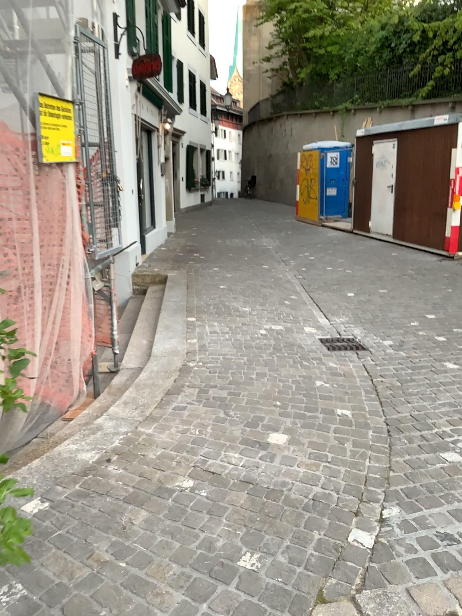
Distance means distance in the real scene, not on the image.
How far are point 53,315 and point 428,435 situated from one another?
2632 mm

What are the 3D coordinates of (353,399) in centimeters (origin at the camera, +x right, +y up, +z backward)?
(86, -66, -362)

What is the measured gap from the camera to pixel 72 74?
3.63 m

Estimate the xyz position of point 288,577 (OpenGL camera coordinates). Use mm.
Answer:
(222, -1060, -2010)

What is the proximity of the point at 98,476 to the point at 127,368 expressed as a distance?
1.81 meters

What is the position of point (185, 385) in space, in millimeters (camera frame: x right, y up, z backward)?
(-343, -579, -3783)

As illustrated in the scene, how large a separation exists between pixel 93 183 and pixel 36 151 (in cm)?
83

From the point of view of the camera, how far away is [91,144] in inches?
158

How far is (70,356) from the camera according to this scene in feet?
12.9

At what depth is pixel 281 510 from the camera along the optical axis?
240 cm

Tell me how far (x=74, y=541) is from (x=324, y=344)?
3.06m

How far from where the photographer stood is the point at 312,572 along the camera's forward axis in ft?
6.69

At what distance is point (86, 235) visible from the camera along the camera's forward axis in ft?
12.9

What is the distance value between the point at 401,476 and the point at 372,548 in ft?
1.97

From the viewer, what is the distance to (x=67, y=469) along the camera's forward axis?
2.68 meters

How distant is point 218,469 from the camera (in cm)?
271

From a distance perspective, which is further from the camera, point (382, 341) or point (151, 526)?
point (382, 341)

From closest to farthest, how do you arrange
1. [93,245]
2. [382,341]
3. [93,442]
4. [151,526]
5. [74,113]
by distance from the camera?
[151,526], [93,442], [74,113], [93,245], [382,341]

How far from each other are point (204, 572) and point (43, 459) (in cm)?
123

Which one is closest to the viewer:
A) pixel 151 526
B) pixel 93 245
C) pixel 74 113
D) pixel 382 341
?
pixel 151 526

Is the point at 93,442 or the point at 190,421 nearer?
the point at 93,442

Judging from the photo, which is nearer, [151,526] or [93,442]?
[151,526]

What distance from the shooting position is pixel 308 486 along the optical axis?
8.50 ft
